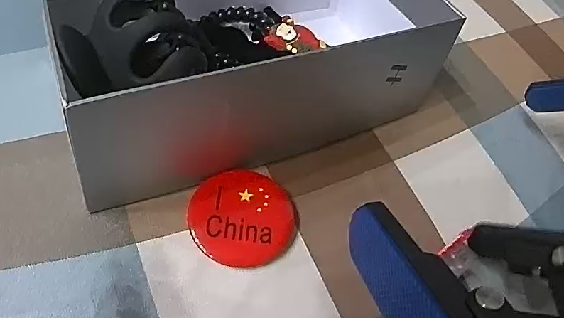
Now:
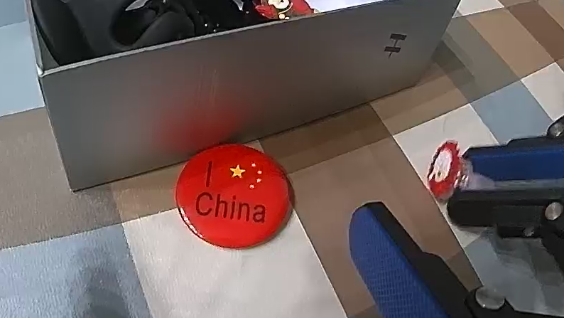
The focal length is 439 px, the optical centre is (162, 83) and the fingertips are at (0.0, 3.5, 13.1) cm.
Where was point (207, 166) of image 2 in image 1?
[216, 190]
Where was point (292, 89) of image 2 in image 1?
[298, 118]
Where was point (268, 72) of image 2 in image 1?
[277, 104]
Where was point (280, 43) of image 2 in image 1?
[287, 77]
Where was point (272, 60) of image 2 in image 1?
[280, 92]
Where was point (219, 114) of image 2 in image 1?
[229, 142]
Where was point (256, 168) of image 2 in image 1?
[263, 193]
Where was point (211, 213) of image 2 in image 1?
[220, 234]
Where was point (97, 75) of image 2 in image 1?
[118, 107]
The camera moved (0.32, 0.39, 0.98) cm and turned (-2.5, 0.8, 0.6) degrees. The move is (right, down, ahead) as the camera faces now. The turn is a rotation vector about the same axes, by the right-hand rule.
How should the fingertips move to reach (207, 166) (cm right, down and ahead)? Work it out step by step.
Match in image 1: (216, 190)
Lens distortion: small
Without the rotation = (216, 190) rotated by (2.5, -0.8, -0.6) degrees = (210, 169)
Parallax in x = 210 - 207 = 3 px, too small to triangulate
Depth ≈ 16.7 cm
Right of the camera = (x - centre x) * depth / focal length = (207 - 162) * 16.7 / 439 = 1.7 cm
Down from the camera = (y - centre y) * depth / focal length = (166 - 83) * 16.7 / 439 = 3.2 cm
Offset = (right, down, depth) - fingertips = (1.7, 3.2, 16.7) - (0.0, 3.5, 13.1) = (1.7, -0.3, 3.6) cm
Between the fingers? no
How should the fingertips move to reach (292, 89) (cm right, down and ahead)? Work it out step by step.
Match in image 1: (298, 118)
Lens distortion: small
Without the rotation = (298, 118) rotated by (2.5, -0.8, -0.6) degrees = (291, 97)
Parallax in y = 97 - 89 = 8 px, too small to triangulate
Depth ≈ 16.4 cm
Right of the camera = (x - centre x) * depth / focal length = (292 - 162) * 16.4 / 439 = 4.9 cm
Down from the camera = (y - centre y) * depth / focal length = (89 - 83) * 16.4 / 439 = 0.2 cm
Offset = (right, down, depth) - fingertips = (4.9, 0.2, 16.4) - (0.0, 3.5, 13.1) = (4.9, -3.3, 3.3) cm
Between the fingers? no
